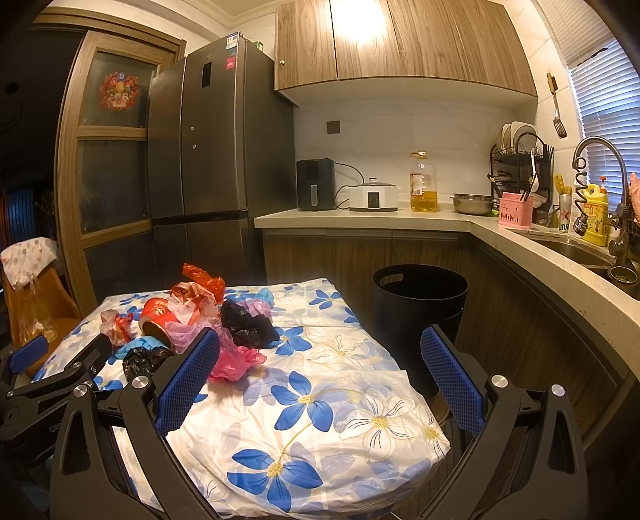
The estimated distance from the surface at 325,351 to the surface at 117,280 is 53.8 inches.
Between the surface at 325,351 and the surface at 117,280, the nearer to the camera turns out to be the surface at 325,351.
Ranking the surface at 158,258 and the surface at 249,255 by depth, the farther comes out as the surface at 158,258.
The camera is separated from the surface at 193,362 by 3.3 inches.
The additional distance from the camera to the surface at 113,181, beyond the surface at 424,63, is 5.3 inches.
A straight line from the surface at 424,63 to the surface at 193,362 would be 57.3 inches long.
